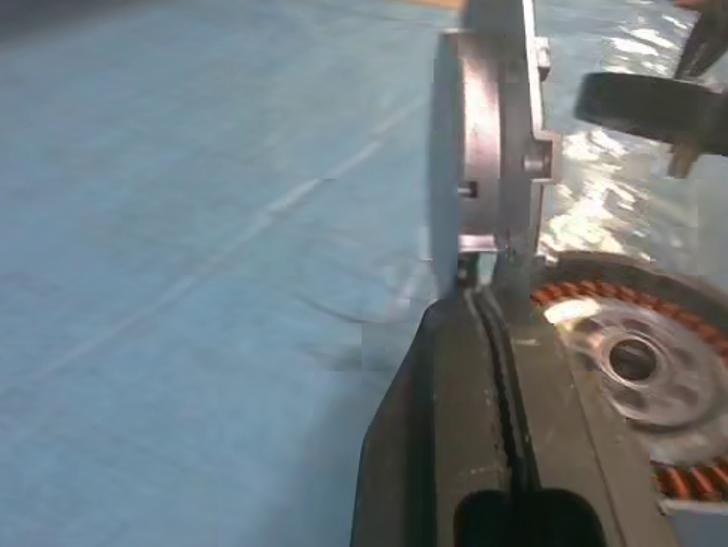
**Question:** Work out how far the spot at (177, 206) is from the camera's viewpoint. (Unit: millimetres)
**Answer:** 251 millimetres.

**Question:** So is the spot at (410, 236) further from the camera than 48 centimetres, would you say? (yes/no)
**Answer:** no

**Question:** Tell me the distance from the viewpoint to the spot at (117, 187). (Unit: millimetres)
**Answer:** Close to 261 millimetres.

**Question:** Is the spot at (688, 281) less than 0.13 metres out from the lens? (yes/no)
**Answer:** no

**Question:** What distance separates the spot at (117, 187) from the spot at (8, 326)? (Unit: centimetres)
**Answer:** Somewhere around 8.7 centimetres.

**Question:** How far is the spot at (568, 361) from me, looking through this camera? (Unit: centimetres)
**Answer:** 7.4 centimetres or so.

